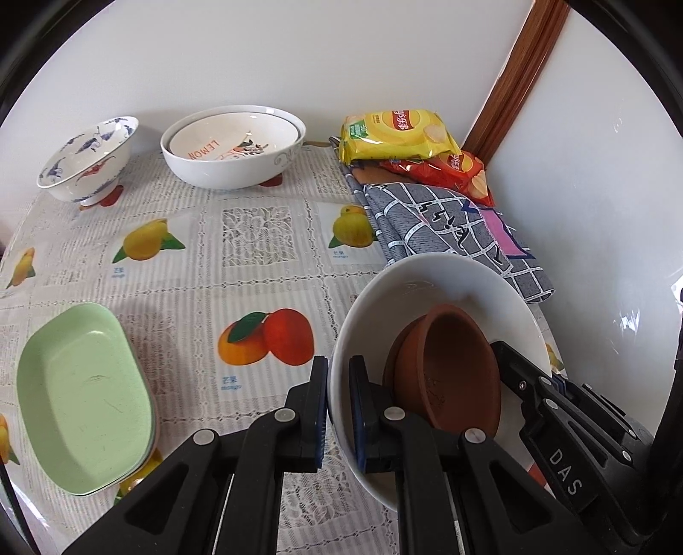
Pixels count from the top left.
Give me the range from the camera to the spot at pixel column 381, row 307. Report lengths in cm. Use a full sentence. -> Seen from the camera, the spot at pixel column 381, row 307 lies at a depth of 11.6 centimeters.
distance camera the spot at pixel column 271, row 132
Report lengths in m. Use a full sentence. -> From the viewpoint of this photo, the spot at pixel column 271, row 132 is 0.336 meters away.
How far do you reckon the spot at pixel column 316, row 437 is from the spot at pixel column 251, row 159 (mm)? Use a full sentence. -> The distance of the spot at pixel column 316, row 437 from the spot at pixel column 251, row 159 is about 265 millimeters.
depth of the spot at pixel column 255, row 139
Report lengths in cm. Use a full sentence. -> The spot at pixel column 255, row 139 appears at a camera distance of 34.4 centimeters.
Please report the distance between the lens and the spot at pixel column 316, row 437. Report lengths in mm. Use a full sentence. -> The z-distance from the camera to the spot at pixel column 316, row 437 is 71 millimeters.
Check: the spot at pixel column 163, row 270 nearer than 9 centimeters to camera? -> nope
